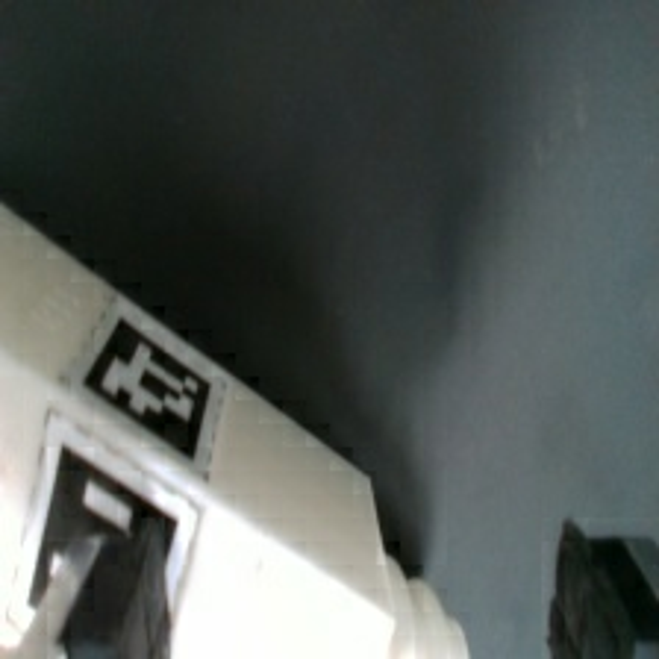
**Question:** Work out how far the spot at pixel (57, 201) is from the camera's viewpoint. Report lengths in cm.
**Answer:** approx. 9.7 cm

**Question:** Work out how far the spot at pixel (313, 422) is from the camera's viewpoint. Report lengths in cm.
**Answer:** approx. 11.1 cm

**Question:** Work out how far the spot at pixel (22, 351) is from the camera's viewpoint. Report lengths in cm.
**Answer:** approx. 6.8 cm

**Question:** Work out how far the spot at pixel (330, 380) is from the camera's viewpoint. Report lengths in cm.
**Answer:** approx. 10.9 cm

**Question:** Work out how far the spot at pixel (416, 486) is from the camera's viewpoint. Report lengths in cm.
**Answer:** approx. 11.7 cm

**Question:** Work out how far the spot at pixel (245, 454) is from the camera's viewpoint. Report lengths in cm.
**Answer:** approx. 8.2 cm

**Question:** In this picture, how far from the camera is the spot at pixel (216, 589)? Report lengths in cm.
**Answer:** approx. 7.5 cm

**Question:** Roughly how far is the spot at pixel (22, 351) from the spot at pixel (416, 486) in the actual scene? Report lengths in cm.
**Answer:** approx. 8.5 cm

